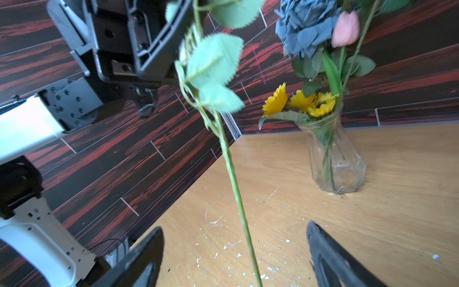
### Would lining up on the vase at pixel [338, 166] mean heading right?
Yes

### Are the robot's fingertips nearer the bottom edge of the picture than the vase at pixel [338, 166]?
Yes.

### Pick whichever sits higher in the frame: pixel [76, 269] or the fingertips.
The fingertips are higher in the frame.

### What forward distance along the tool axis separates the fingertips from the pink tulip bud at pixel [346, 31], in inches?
Close to 9.5 in.

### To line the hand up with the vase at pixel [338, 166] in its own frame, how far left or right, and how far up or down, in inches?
You'd move 8.8 in right and 4.3 in down.

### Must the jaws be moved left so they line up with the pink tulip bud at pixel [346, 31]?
No

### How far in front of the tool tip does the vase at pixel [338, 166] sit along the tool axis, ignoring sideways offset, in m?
About 0.223 m.

